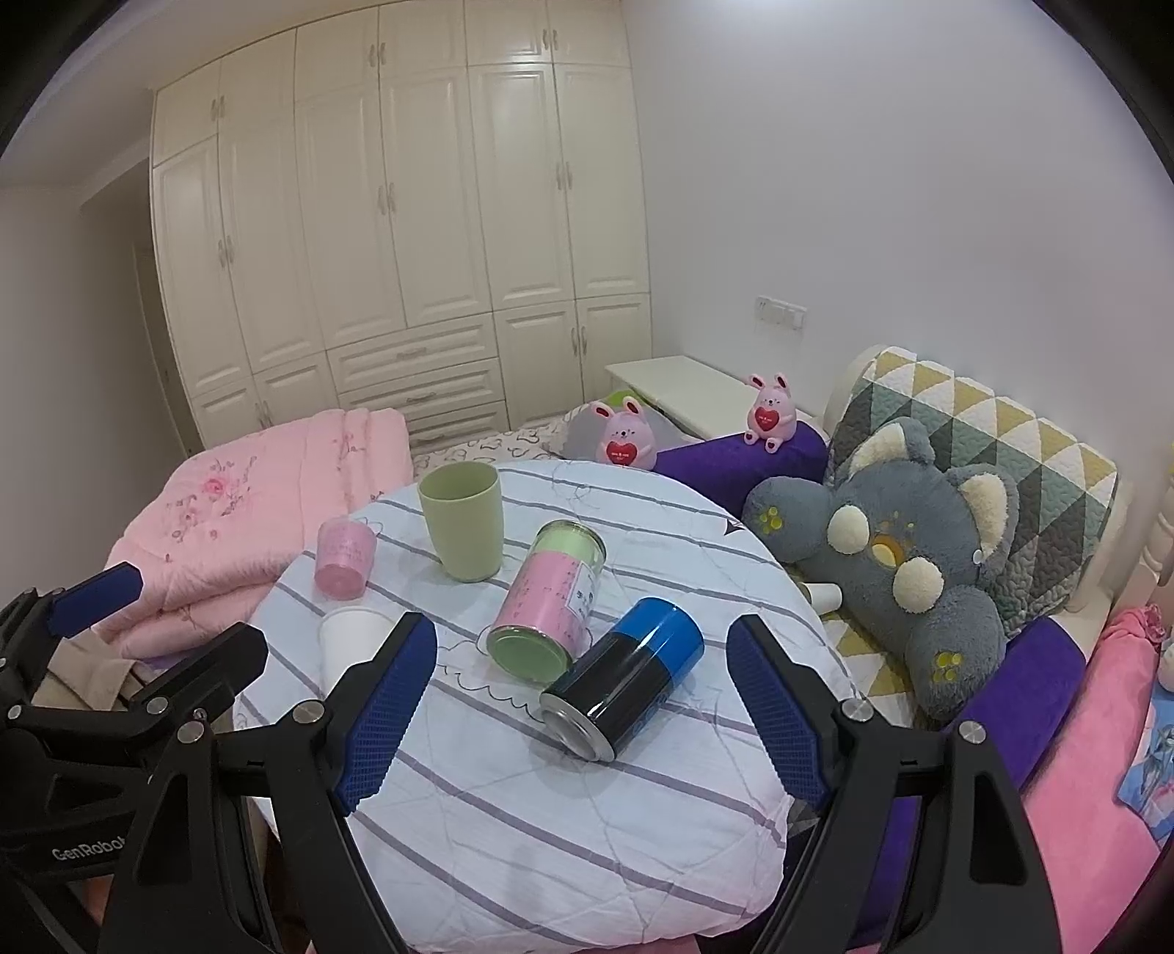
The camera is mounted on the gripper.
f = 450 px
In a selfie-style mirrored version of this photo, is the small pink cup at pixel x=344, y=564 on the left side?
=> no
To tow the white paper cup at pixel x=352, y=634 further from the centre of the photo, which side of it should the rope be tied to, right or left?
=> left
